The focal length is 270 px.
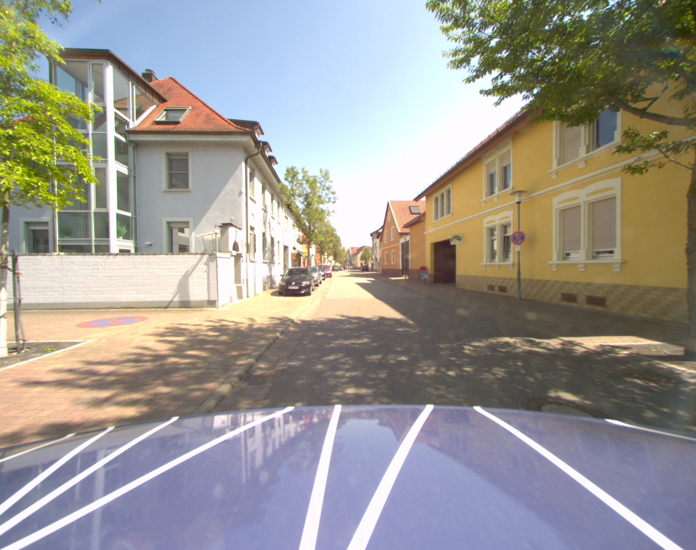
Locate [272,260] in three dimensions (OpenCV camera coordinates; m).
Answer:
(-5.39, -1.06, 18.99)

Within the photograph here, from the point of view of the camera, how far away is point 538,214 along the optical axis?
10.9m

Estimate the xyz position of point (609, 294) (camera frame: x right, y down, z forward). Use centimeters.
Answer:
(762, 56, 823)

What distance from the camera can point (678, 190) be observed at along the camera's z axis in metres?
6.60

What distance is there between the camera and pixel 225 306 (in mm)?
10338

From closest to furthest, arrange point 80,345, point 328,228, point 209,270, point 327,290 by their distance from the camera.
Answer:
1. point 80,345
2. point 209,270
3. point 327,290
4. point 328,228

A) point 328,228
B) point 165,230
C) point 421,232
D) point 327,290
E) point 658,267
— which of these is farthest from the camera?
point 328,228

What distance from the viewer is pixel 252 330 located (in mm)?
6998

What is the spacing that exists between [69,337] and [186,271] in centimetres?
371

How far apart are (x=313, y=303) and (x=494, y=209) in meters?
9.80

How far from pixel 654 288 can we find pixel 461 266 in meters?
9.98

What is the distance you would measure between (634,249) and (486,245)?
692 centimetres

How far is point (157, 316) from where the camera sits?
858 cm

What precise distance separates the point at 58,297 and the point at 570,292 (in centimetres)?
1736

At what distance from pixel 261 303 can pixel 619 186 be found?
41.0 ft

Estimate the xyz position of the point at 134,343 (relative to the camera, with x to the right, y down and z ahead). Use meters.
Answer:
(-4.59, 1.46, 5.67)

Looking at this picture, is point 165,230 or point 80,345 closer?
point 80,345

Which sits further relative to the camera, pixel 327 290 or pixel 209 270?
pixel 327 290

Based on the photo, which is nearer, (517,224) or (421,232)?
(517,224)

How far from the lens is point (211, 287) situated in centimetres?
936

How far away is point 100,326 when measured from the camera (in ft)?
23.5

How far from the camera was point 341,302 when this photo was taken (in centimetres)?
1178

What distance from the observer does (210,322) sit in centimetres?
778
